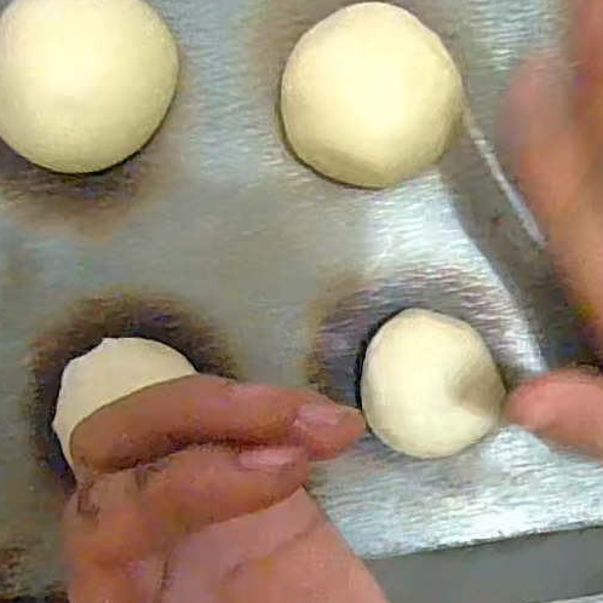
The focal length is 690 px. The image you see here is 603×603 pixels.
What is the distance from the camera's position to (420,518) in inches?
11.04

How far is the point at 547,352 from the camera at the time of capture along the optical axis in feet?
0.940

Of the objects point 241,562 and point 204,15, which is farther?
point 204,15

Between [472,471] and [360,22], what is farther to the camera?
[472,471]

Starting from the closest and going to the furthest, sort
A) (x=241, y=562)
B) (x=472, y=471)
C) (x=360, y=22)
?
(x=241, y=562)
(x=360, y=22)
(x=472, y=471)

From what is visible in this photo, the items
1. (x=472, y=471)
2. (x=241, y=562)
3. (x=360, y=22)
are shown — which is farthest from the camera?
(x=472, y=471)

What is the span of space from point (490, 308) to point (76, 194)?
17.5 cm

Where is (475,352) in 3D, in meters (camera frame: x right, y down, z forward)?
(0.069, 0.021, 0.272)

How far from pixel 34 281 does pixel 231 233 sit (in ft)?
0.271

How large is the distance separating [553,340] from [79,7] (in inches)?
8.64

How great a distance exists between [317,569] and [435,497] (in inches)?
3.85

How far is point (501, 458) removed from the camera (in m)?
0.285

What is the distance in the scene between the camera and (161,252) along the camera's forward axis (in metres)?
0.294

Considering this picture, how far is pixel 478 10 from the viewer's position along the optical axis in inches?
11.53

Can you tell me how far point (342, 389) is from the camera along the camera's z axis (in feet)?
0.943

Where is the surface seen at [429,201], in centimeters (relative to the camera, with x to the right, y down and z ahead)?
(5.3, -4.0, 29.0)

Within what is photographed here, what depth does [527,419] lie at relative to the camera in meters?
0.206

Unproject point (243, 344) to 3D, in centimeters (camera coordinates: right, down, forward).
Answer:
(-2.3, 1.8, 28.8)

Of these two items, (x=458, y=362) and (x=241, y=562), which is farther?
(x=458, y=362)

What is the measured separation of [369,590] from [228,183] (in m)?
0.170

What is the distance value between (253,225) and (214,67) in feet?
0.206

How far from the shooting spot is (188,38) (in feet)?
0.953

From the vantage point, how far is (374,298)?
0.290 m
